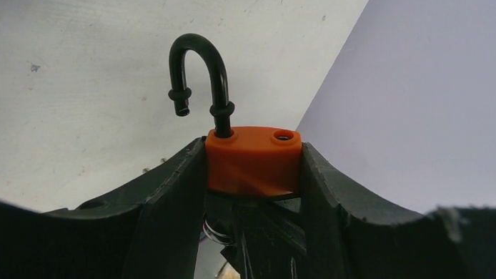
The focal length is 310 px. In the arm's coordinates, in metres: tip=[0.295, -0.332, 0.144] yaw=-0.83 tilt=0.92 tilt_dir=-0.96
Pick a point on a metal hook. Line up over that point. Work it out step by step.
Metal hook: at (193, 42)
Going straight down, the gripper lands at: (93, 30)
Gap right in the picture ≈ 0.004 m
Gap up in the picture ≈ 0.047 m, after correcting for the viewing angle (in raw pixels, the point is below the landing spot)
Picture right, in the arm's axes = (cos(yaw), sin(yaw)) = (cos(-0.83), sin(-0.83)) = (0.675, -0.738)
Picture up, in the arm's axes = (-sin(yaw), cos(yaw)) = (0.738, 0.675)
Move = gap right × picture right + gap up × picture up = 0.004 × (0.675, -0.738) + 0.047 × (0.738, 0.675) = (0.037, 0.029) m
New position = tip + move = (0.295, -0.332) + (0.037, 0.029) = (0.332, -0.303) m
Length of the move = √(0.037² + 0.029²) = 0.047 m
Lined up before moving (within 0.02 m)? 0.047 ≥ 0.02, so no
